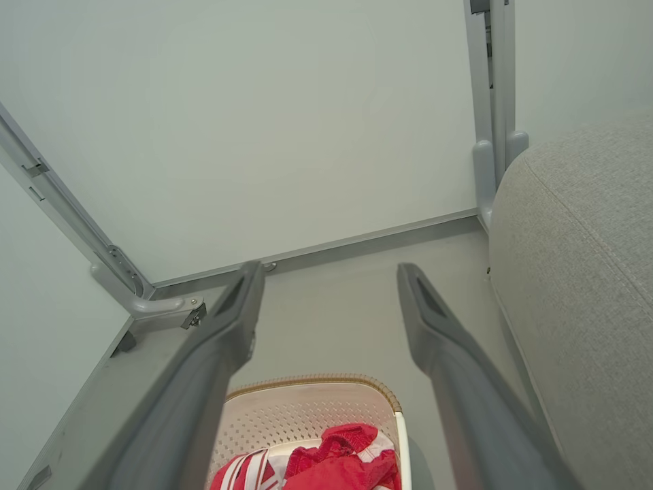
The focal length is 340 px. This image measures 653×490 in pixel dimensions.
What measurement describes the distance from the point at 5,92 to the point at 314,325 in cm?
81.4

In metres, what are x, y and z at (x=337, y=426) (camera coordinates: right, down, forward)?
(0.017, 0.266, 0.487)

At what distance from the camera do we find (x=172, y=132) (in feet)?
2.253

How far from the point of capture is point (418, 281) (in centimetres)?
10.1

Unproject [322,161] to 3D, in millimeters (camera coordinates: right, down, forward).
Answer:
(-9, -178, 711)

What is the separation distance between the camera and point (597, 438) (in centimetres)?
24.6

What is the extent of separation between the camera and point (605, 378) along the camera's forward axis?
238mm

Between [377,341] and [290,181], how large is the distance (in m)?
0.386

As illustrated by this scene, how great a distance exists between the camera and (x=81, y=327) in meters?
0.713

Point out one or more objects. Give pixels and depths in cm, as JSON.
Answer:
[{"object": "clothing", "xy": [332, 463], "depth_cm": 41.4}, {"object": "seat", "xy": [631, 272], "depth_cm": 24.0}]

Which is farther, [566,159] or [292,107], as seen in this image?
[292,107]

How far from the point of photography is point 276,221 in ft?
2.642

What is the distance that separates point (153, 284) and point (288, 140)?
0.604 metres

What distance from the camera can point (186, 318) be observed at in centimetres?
88.7

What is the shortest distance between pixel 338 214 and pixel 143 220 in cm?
49.0

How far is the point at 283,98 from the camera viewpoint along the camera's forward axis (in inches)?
25.17

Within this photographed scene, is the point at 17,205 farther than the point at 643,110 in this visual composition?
Yes

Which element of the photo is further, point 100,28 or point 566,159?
point 100,28
